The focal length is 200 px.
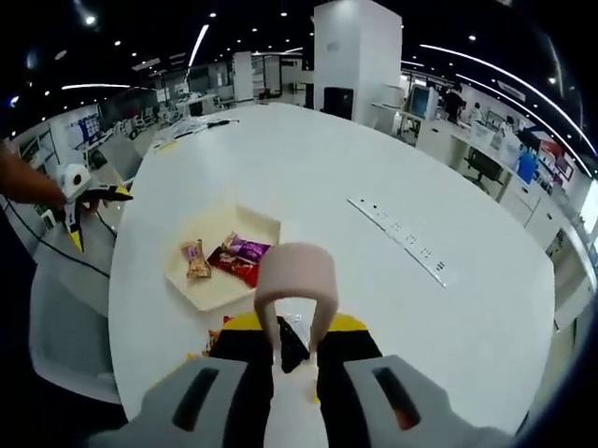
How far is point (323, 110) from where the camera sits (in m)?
2.69

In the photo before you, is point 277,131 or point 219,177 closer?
point 219,177

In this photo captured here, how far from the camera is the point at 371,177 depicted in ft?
1.77

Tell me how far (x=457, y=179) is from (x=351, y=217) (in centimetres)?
56.9

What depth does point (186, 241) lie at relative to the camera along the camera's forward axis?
334 mm

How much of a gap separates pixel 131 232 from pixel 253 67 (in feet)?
22.61

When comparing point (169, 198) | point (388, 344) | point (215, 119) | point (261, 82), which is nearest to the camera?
point (388, 344)

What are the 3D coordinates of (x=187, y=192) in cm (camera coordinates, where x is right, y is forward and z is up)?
(-30.7, 49.2, 9.5)

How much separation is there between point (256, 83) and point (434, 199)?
6.89 m

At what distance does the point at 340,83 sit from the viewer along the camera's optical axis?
236.3 cm

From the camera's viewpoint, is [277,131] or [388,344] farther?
[277,131]

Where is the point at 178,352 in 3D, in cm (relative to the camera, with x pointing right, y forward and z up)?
(-16.8, 20.2, -18.0)

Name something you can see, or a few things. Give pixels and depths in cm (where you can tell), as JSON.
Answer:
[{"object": "dark snack", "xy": [291, 343]}, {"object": "container", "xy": [217, 285], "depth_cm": 28.4}]

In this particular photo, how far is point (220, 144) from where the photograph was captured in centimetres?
77.5

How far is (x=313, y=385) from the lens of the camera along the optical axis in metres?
0.18

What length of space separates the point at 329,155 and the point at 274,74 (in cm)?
661.2

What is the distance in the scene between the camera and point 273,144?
73.3 centimetres

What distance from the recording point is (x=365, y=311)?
0.26m
